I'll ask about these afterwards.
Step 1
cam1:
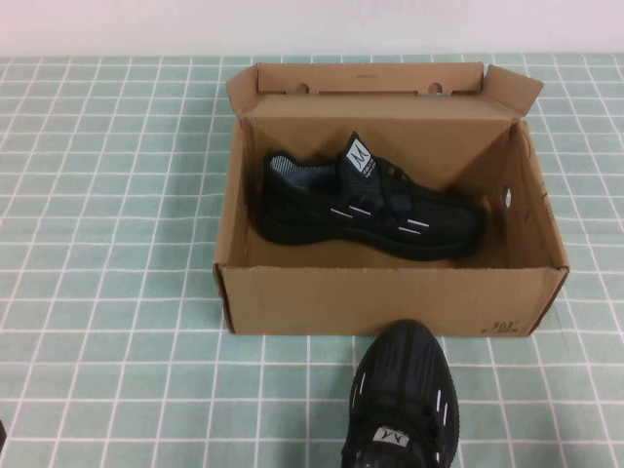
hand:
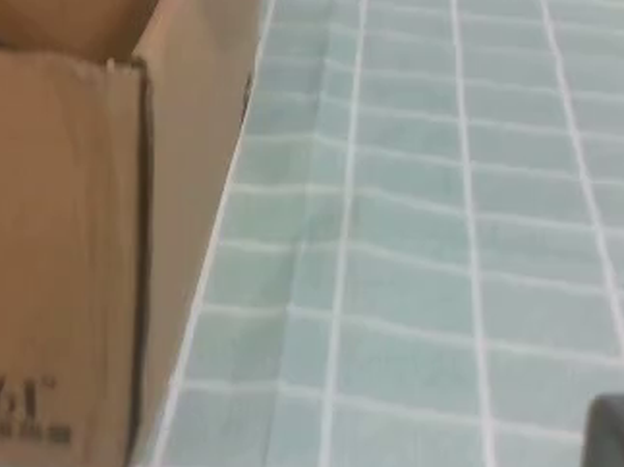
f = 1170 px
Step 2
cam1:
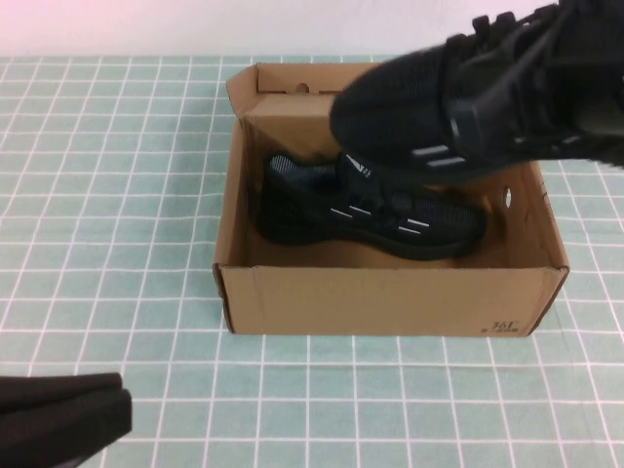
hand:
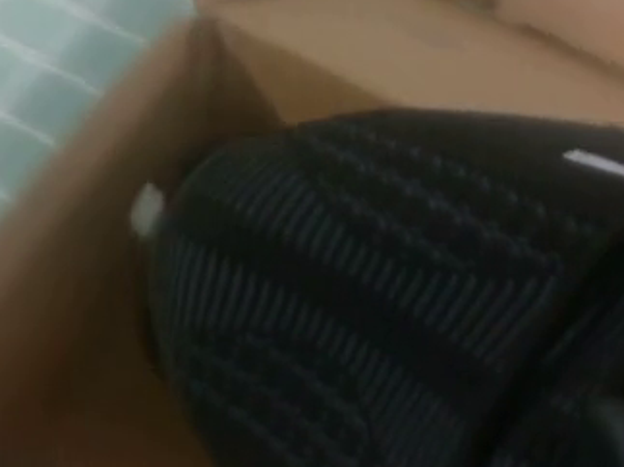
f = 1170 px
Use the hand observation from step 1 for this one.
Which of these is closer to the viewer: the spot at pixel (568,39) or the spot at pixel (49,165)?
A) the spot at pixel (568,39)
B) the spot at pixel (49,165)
B
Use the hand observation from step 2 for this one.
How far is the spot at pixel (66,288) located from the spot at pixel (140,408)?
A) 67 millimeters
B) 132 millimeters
A
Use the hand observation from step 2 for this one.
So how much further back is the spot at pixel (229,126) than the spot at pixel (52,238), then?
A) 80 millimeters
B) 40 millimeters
A
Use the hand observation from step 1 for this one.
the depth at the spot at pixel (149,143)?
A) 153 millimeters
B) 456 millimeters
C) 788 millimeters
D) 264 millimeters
D
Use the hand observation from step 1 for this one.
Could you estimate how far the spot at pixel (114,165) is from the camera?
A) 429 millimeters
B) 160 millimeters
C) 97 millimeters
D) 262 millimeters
D
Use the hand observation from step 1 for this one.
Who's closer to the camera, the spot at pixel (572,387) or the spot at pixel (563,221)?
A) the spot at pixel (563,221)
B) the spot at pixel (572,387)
B
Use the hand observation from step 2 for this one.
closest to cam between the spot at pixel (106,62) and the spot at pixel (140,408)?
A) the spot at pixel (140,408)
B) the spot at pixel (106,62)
A
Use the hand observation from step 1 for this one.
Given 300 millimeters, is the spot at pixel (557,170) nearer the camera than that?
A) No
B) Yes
A
